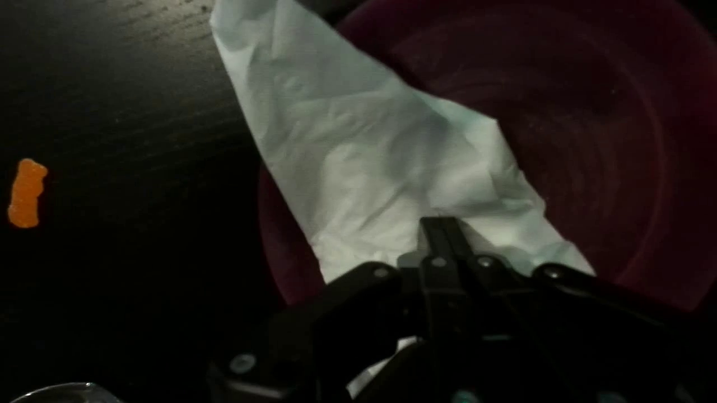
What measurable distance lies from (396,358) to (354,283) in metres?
0.028

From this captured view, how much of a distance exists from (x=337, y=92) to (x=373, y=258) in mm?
70

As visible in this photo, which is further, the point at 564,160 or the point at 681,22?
the point at 564,160

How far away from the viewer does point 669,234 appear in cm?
17.4

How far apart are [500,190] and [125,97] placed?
0.161m

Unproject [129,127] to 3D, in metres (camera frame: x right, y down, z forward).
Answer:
(-0.101, -0.033, 0.180)

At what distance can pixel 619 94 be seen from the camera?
162 millimetres

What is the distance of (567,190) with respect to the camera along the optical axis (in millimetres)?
174

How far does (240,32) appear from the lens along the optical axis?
0.153m

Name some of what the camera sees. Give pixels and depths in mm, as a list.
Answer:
- purple dish [576,139]: 168 mm
- white tissue [358,145]: 166 mm

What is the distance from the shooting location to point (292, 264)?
179 millimetres

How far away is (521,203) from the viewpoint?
0.533 feet

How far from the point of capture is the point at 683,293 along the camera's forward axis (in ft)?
0.548

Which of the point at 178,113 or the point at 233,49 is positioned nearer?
the point at 233,49

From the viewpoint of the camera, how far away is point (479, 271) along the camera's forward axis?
4.80 inches

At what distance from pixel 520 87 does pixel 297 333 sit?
12.9cm

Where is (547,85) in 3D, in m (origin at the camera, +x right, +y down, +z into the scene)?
(0.074, -0.047, 0.163)
